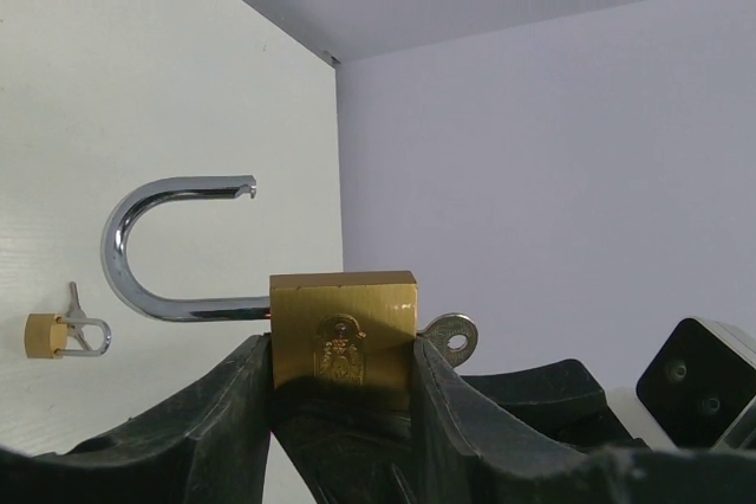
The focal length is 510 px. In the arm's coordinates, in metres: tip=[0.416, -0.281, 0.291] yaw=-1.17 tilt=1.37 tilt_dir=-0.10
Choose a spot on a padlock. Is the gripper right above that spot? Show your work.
Padlock: at (343, 316)
Spot straight below the gripper: (346, 346)
Offset right in the picture ~ -0.013 m
Offset up in the picture ~ 0.007 m
Picture right, in the arm's axes = (cos(yaw), sin(yaw)) = (cos(-1.17), sin(-1.17)) = (0.390, -0.921)
Picture up, in the arm's axes = (-sin(yaw), cos(yaw)) = (0.921, 0.390)
Move = offset right * picture right + offset up * picture up = -0.013 * (0.390, -0.921) + 0.007 * (0.921, 0.390) = (0.001, 0.015) m
Target = tip + move = (0.416, -0.281) + (0.001, 0.015) = (0.417, -0.266) m
Distance to move = sqrt(0.001**2 + 0.015**2) = 0.015 m
Lined up (within 0.02 m)? 0.015 < 0.02, so yes
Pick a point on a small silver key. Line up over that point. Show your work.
Small silver key: at (450, 331)
Spot straight below the gripper: (346, 346)
Offset right in the picture ~ 0.016 m
Offset up in the picture ~ 0.004 m
Picture right, in the arm's axes = (cos(yaw), sin(yaw)) = (cos(-1.17), sin(-1.17)) = (0.390, -0.921)
Picture up, in the arm's axes = (-sin(yaw), cos(yaw)) = (0.921, 0.390)
Move = offset right * picture right + offset up * picture up = 0.016 * (0.390, -0.921) + 0.004 * (0.921, 0.390) = (0.010, -0.013) m
Target = tip + move = (0.416, -0.281) + (0.010, -0.013) = (0.426, -0.294) m
Distance to move = sqrt(0.010**2 + (-0.013)**2) = 0.016 m
Already lined up (within 0.02 m)? 0.016 < 0.02, so yes
